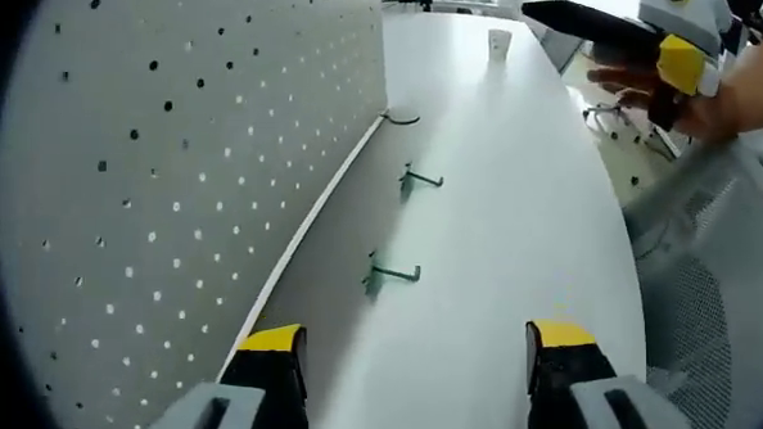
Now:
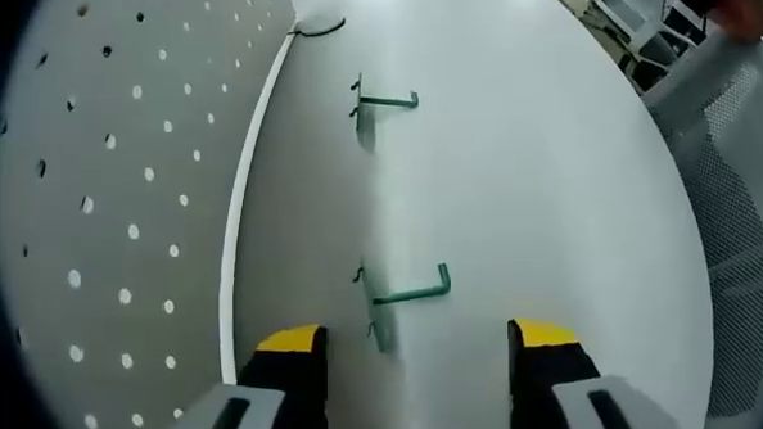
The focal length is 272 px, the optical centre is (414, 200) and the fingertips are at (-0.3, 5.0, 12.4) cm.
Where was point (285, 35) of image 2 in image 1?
[377, 115]
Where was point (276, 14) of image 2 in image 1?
[373, 90]
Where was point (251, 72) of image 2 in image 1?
[342, 133]
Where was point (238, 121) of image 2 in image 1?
[322, 170]
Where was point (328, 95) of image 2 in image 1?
[392, 168]
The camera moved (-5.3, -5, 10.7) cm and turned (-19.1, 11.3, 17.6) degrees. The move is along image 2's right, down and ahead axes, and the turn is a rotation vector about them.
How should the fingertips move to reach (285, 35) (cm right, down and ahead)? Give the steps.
In image 1: (377, 115)
Lens distortion: too large to triangulate
Estimated depth ≈ 21.6 cm
Right of the camera ≈ -13.0 cm
Down from the camera ≈ -16.8 cm
From the fingertips = (right, down, depth) - fingertips = (-13.0, -16.8, 21.6) - (-0.3, 5.0, 12.4) = (-12.7, -21.8, 9.2) cm
Would closing now pinch that exact spot? no
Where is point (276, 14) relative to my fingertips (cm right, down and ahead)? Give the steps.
In image 1: (373, 90)
Lens distortion: too large to triangulate
Estimated depth ≈ 18.8 cm
Right of the camera ≈ -13.0 cm
Down from the camera ≈ -17.6 cm
From the fingertips = (right, down, depth) - fingertips = (-13.0, -17.6, 18.8) - (-0.3, 5.0, 12.4) = (-12.7, -22.6, 6.4) cm
Would closing now pinch that exact spot? no
